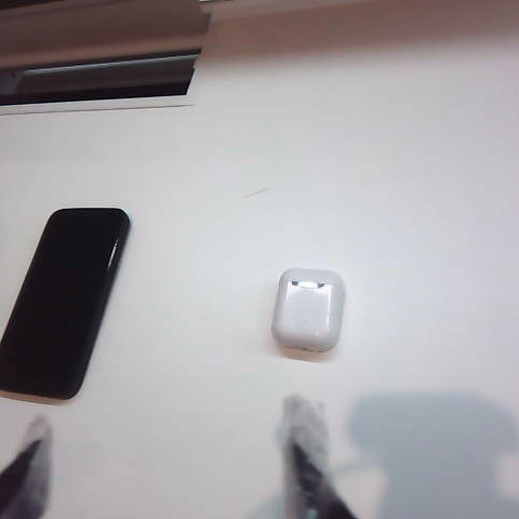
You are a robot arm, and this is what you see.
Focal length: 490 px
<question>Turn this picture through a half turn: is the phone then on the left or right of it?</question>
<answer>right</answer>
<question>If a spotlight crossed the photo starting at the left edge, would it light the phone before or after lighting the centre?</question>
<answer>before</answer>
